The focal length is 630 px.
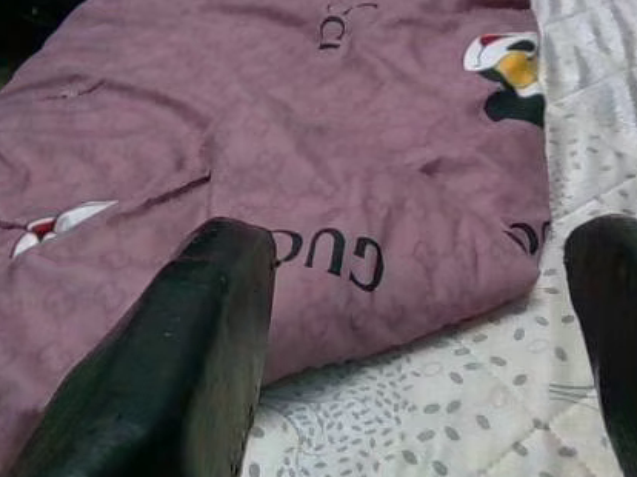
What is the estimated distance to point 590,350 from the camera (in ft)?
0.326

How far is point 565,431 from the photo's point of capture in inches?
11.46

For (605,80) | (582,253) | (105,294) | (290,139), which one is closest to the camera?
(582,253)

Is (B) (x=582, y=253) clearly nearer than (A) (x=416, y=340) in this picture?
Yes

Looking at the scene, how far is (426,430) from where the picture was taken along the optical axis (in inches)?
11.80

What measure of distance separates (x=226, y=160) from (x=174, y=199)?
3.6cm

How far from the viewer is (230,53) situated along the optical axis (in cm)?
52.8

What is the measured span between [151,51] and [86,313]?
1.009 feet

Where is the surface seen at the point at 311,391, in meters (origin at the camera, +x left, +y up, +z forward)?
(0.003, -0.076, 0.320)

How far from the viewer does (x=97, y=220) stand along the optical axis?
1.121 ft

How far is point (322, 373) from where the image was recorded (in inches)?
12.85

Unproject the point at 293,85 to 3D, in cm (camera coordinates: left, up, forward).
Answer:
(1.9, 11.9, 48.8)

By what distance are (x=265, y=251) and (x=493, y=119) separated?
1.173 ft

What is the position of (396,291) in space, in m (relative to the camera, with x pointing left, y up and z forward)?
(-0.039, -0.026, 0.312)

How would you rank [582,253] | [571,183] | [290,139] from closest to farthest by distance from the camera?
[582,253], [290,139], [571,183]

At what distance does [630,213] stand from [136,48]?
415 millimetres

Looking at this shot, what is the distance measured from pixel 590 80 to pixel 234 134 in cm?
30.4

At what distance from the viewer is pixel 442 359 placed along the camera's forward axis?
1.069ft

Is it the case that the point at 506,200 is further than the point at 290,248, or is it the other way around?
the point at 506,200

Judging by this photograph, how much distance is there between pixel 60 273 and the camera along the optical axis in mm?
313

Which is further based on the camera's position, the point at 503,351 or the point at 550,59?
the point at 550,59

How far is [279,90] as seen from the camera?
1.587 feet

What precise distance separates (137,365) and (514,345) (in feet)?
0.959
